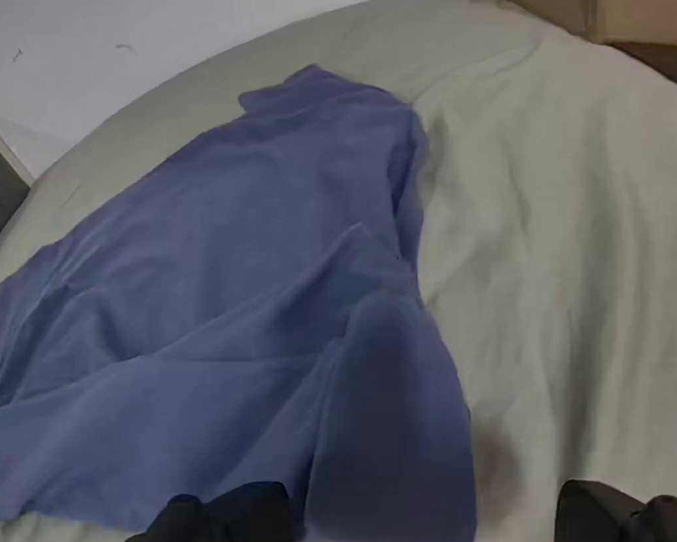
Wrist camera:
Q1. Give me the range from the camera to pixel (144, 406). Report lengths in centimeters. Roughly is fine.
A1. About 22 centimeters.

Q2. Pixel (491, 351) is how far from the camera in centimeters? Roughly is fine.
A2. About 16 centimeters.

Q3. What is the distance between pixel (513, 461) and pixel (491, 351), measured point to point in centimeters? Roughly is fine.
A3. About 5 centimeters.

Q4. Measure the straight-line distance from pixel (216, 461) to pixel (552, 206). Report lengths in centimeters. Roughly is fine.
A4. About 25 centimeters.

